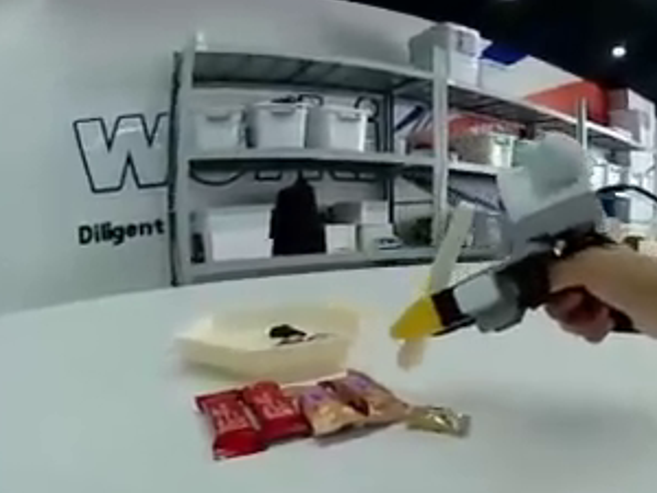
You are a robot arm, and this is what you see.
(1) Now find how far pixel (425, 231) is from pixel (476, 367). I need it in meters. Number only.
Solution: 2.38
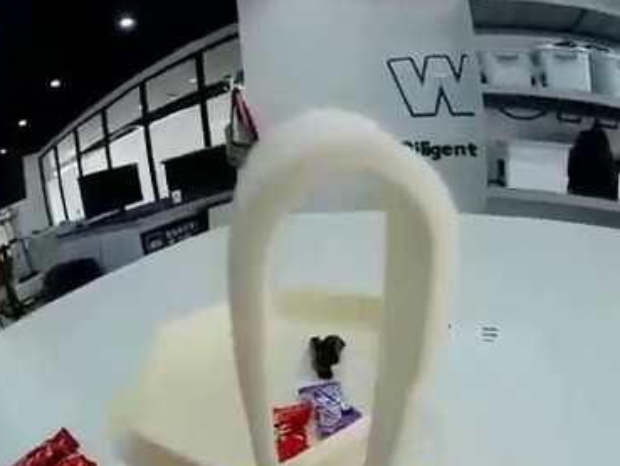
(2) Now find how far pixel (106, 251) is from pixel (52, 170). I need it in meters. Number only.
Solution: 4.03
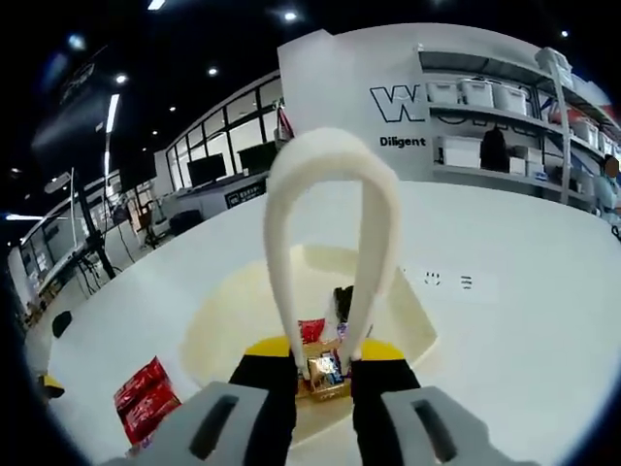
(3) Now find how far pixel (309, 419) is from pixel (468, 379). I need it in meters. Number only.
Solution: 0.12
